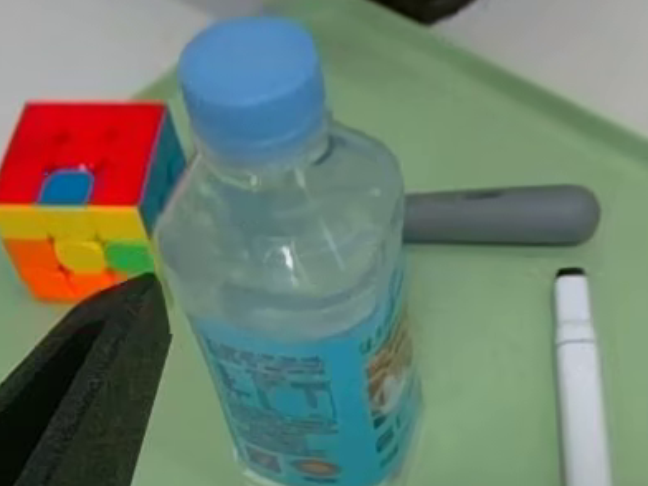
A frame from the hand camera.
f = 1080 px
Who's farther from the camera here, point (103,255) or point (324,430)? Reply in plain English.
=> Depth comparison of point (103,255) and point (324,430): the farther is point (103,255).
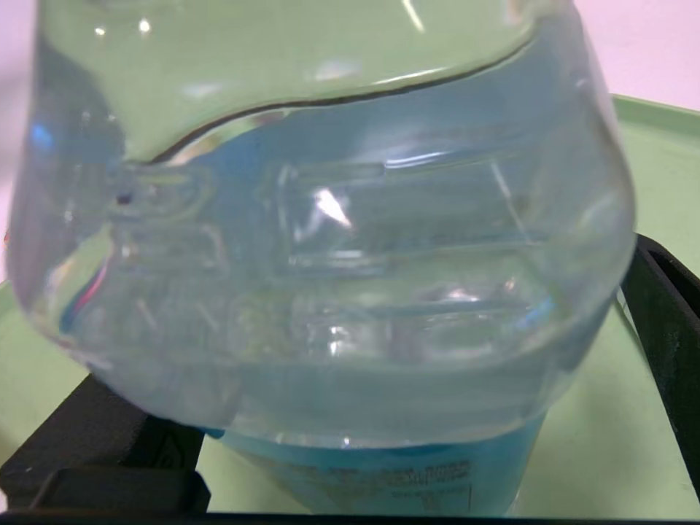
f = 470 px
Who's farther from the camera here, point (80,392) or point (565,461)? Reply in plain English.
=> Depth comparison of point (80,392) and point (565,461): the farther is point (565,461).
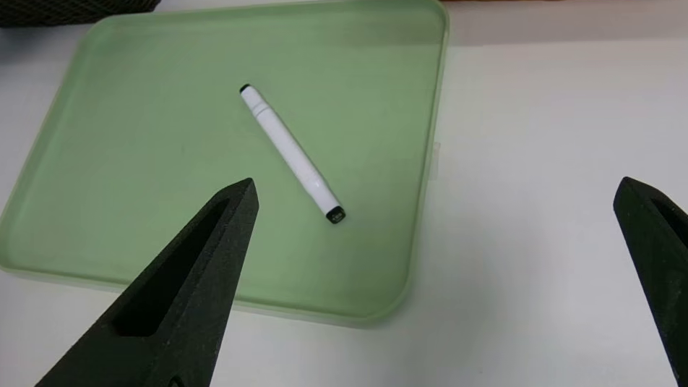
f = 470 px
Who's farther from the camera here, point (544,301) or point (142,38)? Reply in plain English.
=> Depth comparison of point (544,301) and point (142,38): the farther is point (142,38).
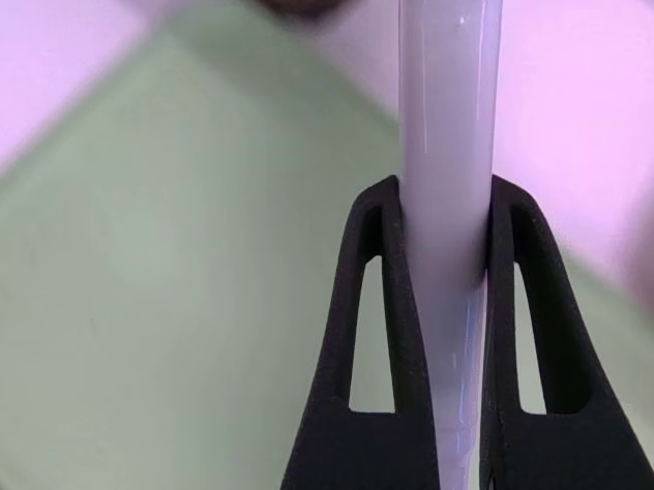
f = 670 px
Who's farther from the camera here, point (478,228) or point (89,21)? Reply in plain English.
=> Depth comparison of point (478,228) and point (89,21): the farther is point (89,21).
